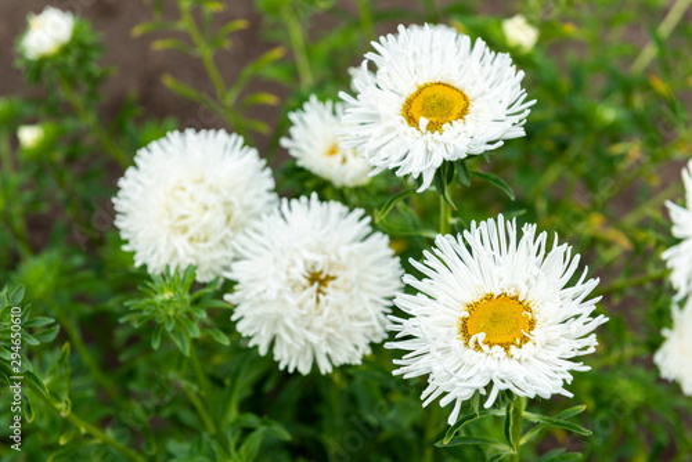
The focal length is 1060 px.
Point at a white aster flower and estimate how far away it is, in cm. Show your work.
Location: (494, 316)
Endpoints: (386, 346), (597, 282)
Size in pixels = √((597 - 386)² + (346 - 282)²) = 220 px
Actual size ≈ 7.1 cm
Distance from the camera = focal length · actual size / size in pixels = 1060 · 7.1 / 220 = 34.2 cm
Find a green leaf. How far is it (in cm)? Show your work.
Location: (475, 441)
Endpoints: (435, 443), (511, 448)
Size in pixels = √((511 - 435)² + (448 - 443)²) = 76 px
Actual size ≈ 2.6 cm
Distance from the camera = focal length · actual size / size in pixels = 1060 · 2.6 / 76 = 36.3 cm
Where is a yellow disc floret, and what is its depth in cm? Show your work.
Location: (497, 321)
Endpoints: (460, 324), (533, 320)
Size in pixels = √((533 - 460)² + (324 - 320)²) = 73 px
Actual size ≈ 2.4 cm
Distance from the camera = focal length · actual size / size in pixels = 1060 · 2.4 / 73 = 34.8 cm
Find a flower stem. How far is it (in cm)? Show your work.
Location: (93, 123)
Endpoints: (60, 76), (126, 168)
Size in pixels = √((126 - 60)² + (168 - 76)²) = 113 px
Actual size ≈ 6.3 cm
Distance from the camera = focal length · actual size / size in pixels = 1060 · 6.3 / 113 = 59.1 cm
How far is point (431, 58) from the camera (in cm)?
37.2
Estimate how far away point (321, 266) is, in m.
0.394
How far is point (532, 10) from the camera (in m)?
0.568
